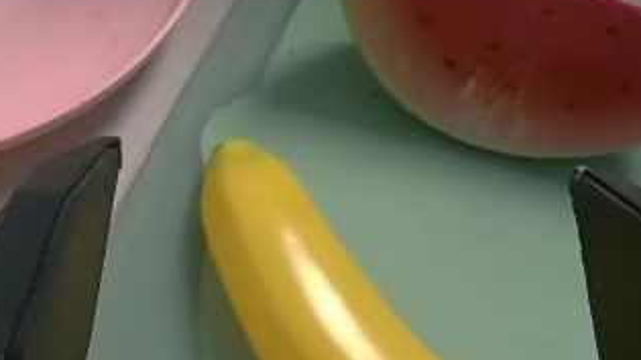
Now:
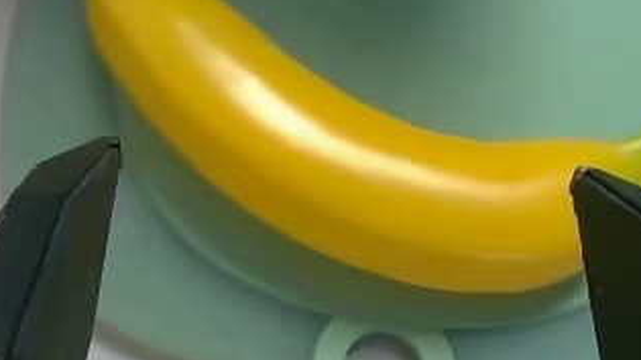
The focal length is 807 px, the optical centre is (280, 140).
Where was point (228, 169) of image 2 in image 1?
out of view
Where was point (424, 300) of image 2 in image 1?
out of view
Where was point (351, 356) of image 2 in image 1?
out of view
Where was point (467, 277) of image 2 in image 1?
out of view
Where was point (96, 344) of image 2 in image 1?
out of view
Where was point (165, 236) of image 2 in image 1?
out of view
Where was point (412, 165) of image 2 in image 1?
out of view
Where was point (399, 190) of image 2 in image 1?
out of view
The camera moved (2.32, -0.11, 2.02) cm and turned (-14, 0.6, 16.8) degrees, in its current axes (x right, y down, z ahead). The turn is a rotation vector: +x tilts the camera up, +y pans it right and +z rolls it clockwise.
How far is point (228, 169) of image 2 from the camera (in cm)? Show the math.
Match in image 1: out of view, so can't triangulate
Depth ≈ 19.0 cm
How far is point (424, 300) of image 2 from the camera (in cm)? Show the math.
Match in image 1: out of view, so can't triangulate
Depth ≈ 20.0 cm
